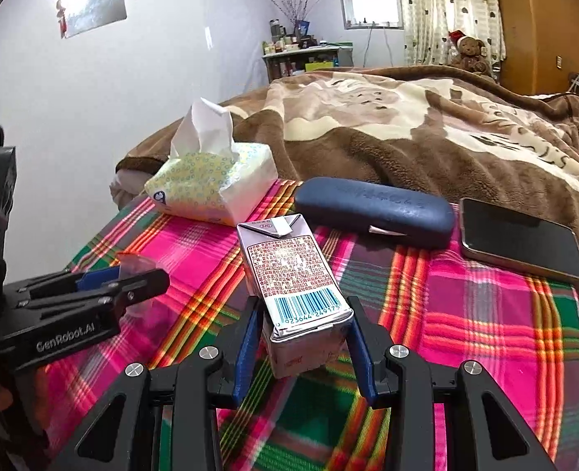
The range from the camera to the point at column 401, row 418 is 4.6 cm.
The distance from the camera to the point at column 495, row 153 comes out to 35.2 cm.
The point at column 431, row 42 is at a depth of 144.5 cm.
